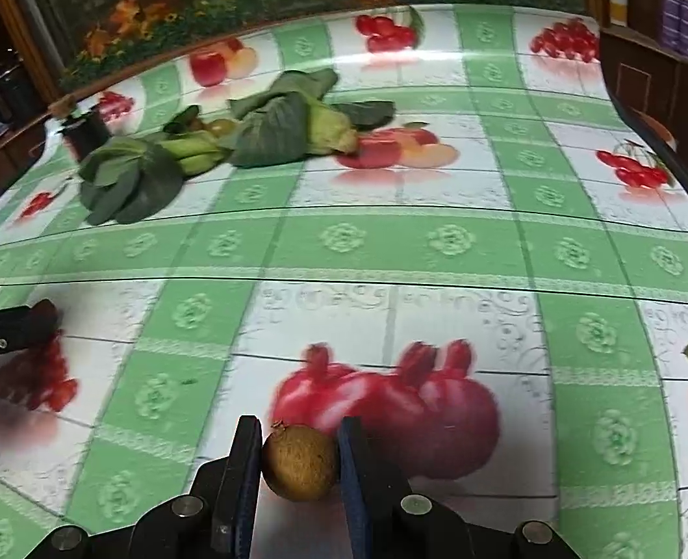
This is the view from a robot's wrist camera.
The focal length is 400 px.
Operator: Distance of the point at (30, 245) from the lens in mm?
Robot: 286
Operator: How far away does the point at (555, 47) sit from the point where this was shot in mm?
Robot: 324
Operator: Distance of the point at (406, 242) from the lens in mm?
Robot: 206
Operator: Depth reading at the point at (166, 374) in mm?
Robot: 166
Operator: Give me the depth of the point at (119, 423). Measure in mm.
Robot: 150
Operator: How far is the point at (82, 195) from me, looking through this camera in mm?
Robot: 303
